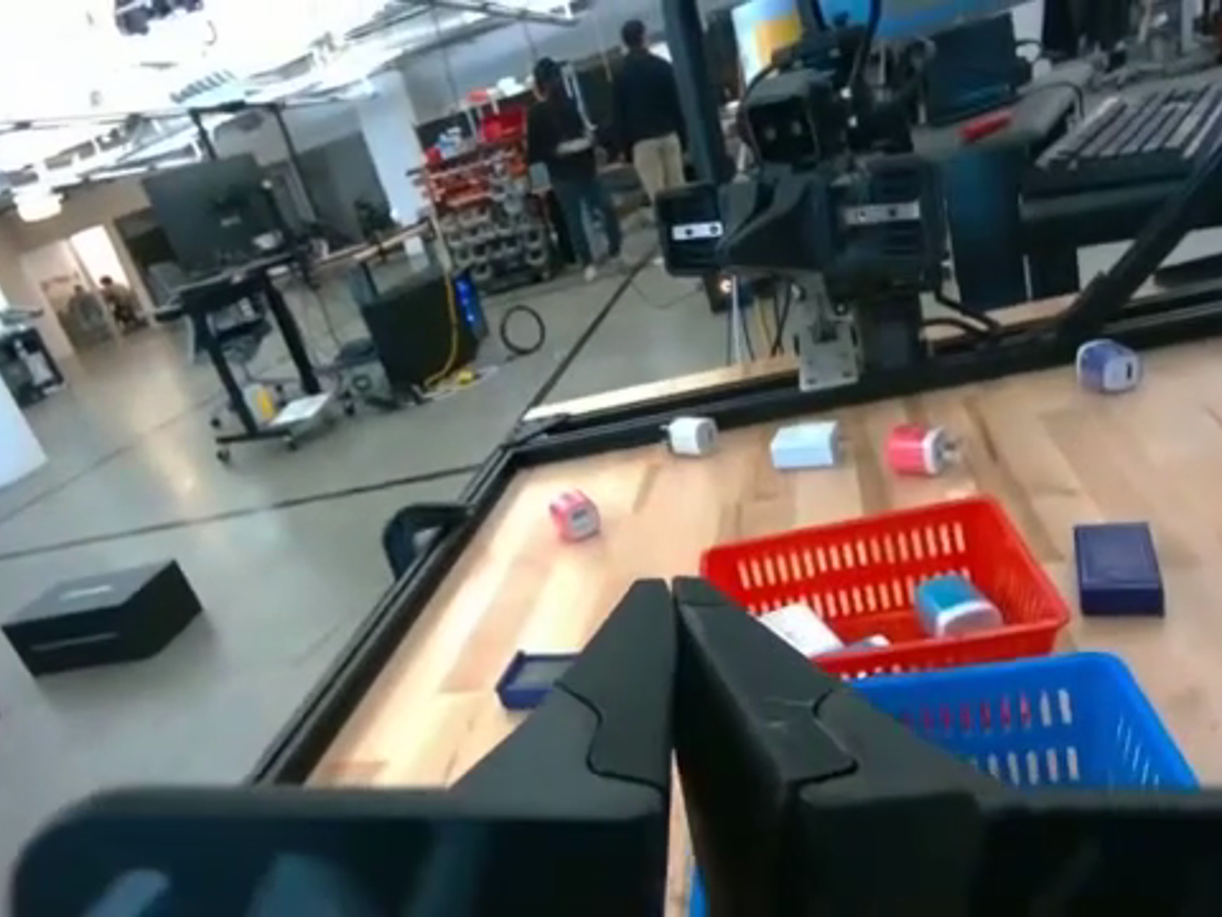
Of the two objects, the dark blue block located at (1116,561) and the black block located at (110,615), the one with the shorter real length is the dark blue block.
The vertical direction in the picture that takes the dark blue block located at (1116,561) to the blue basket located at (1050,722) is down.
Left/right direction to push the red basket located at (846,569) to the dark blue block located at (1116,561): right.
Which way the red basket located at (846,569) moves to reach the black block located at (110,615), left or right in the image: left.
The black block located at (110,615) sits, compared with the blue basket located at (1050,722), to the left in the photo.
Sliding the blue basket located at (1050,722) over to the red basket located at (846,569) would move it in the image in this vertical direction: up.
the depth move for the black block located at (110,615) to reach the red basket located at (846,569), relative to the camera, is closer
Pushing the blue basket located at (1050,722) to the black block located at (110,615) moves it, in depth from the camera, farther
